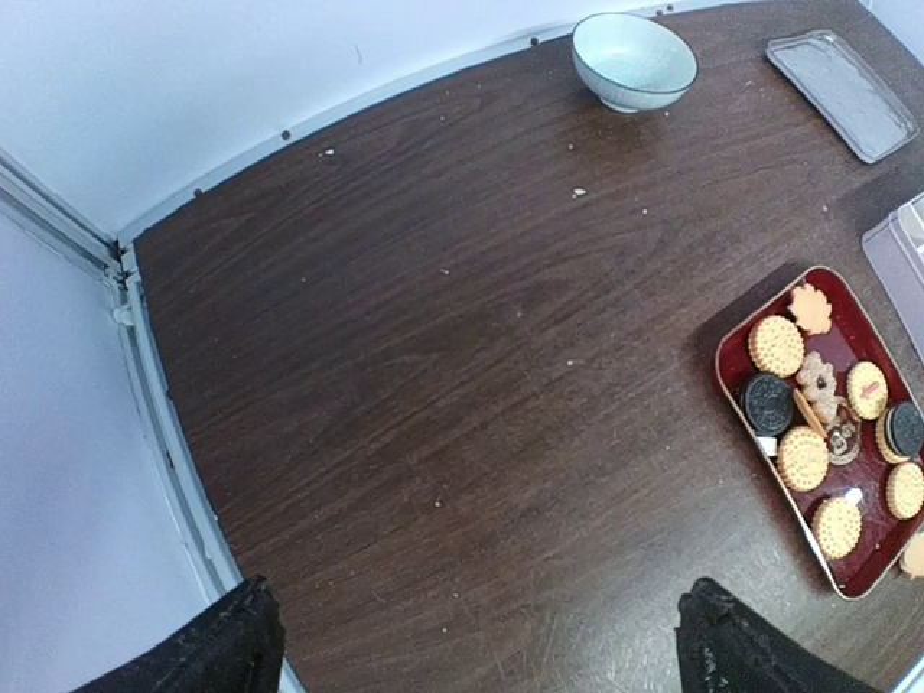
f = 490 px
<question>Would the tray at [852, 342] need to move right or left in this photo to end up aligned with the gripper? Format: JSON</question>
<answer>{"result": "left"}</answer>
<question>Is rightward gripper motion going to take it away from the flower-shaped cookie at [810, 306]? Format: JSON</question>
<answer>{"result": false}</answer>
